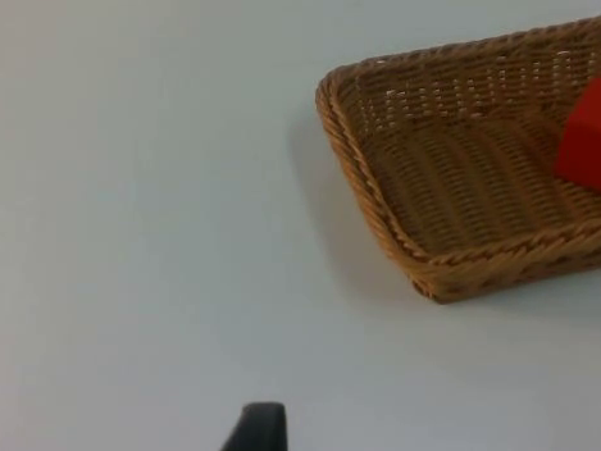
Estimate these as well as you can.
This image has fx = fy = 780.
What is the distance between the camera and the spot at pixel (0, 370)? Answer: about 0.456 m
Give me the depth of the spot at pixel (578, 447). Answer: about 0.417 m
How far from the spot at pixel (382, 100) is the spot at pixel (578, 447)? Answer: about 0.262 m
Which sits in front relative to the camera, the spot at pixel (274, 424) or the spot at pixel (140, 428)? Answer: the spot at pixel (274, 424)
